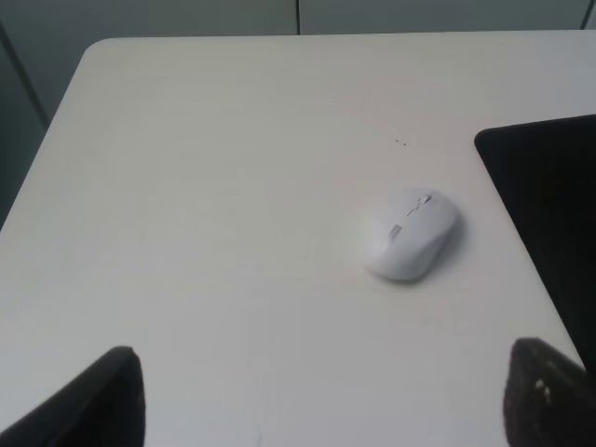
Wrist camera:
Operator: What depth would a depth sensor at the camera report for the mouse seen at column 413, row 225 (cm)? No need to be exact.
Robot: 47
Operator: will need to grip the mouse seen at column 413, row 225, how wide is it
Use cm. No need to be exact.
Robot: 6
